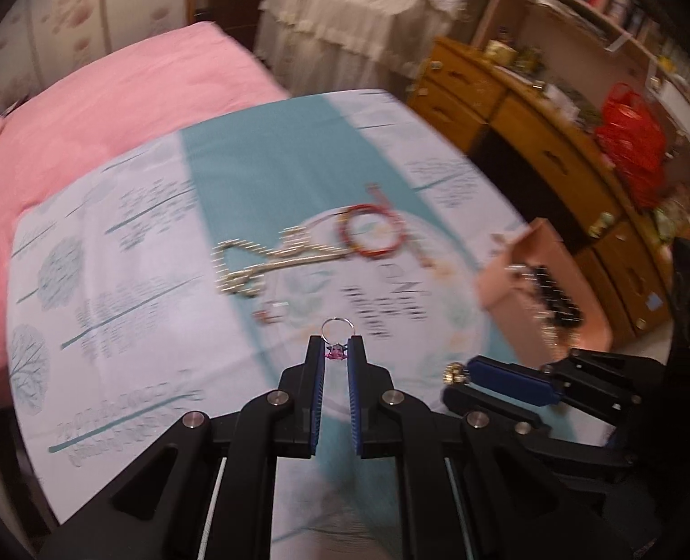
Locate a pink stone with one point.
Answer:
(336, 354)

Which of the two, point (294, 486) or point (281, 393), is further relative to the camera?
point (294, 486)

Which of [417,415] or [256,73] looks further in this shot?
[256,73]

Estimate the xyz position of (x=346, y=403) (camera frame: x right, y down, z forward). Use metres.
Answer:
(0.001, 0.091, 0.191)

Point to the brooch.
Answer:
[455,372]

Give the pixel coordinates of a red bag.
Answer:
[633,132]

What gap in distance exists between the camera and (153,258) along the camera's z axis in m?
0.208

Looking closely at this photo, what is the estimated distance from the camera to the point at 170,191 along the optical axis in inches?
9.60

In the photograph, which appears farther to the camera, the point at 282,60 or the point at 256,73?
the point at 282,60

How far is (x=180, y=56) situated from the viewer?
0.678 metres

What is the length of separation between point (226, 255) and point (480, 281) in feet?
0.788

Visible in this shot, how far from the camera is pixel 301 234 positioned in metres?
0.248

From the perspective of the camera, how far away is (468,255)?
278 millimetres

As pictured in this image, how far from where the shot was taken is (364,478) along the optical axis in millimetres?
166

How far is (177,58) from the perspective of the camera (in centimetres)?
66.9

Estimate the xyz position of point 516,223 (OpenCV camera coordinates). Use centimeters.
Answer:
(23.8, -7.6, 32.6)

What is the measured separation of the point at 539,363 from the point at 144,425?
340mm

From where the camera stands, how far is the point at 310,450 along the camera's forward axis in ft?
0.224

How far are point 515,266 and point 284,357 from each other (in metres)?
0.234

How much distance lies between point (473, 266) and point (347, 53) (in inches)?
46.19
